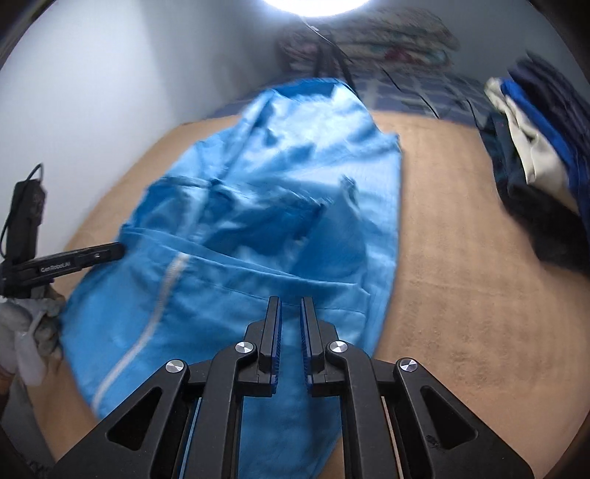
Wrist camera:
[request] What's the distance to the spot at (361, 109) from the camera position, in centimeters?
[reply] 25.0
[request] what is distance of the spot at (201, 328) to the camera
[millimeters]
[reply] 123
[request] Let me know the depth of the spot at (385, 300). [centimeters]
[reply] 11.9
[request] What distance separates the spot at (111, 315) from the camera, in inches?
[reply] 5.6
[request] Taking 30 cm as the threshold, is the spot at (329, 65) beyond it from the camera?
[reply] Yes
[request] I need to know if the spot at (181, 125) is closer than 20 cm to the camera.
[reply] No
